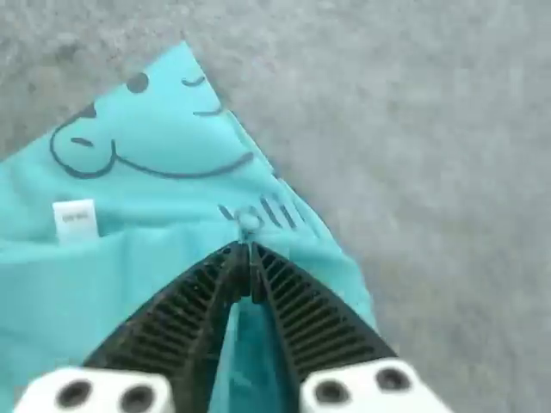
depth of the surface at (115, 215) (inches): 6.4
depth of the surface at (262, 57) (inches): 7.1
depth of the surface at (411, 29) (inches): 7.3
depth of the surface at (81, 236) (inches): 6.3
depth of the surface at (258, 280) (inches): 4.7
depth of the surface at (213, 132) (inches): 6.5
